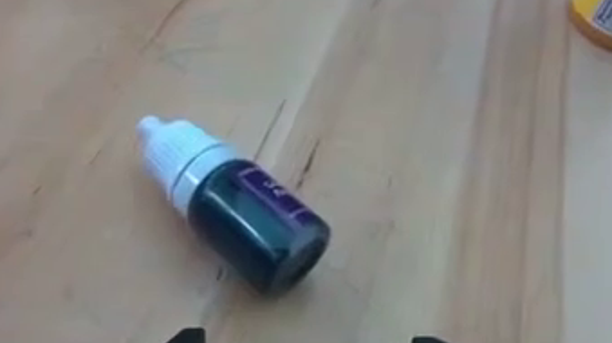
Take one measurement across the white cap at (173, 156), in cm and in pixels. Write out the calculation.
Physical span ≈ 1.4 cm
Opposite edges: (154, 178), (197, 129)
Span in pixels = √((197 - 154)² + (178 - 129)²) = 65 px
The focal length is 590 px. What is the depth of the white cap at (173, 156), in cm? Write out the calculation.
Depth = focal length × physical span / span in pixels = 590 × 1.4 / 65 = 12.7 cm
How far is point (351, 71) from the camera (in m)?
0.17
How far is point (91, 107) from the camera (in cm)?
14.8
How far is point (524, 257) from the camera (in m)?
0.14
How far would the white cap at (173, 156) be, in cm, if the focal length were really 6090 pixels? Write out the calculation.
Depth = focal length × physical span / span in pixels = 6090 × 1.4 / 65 = 131.2 cm
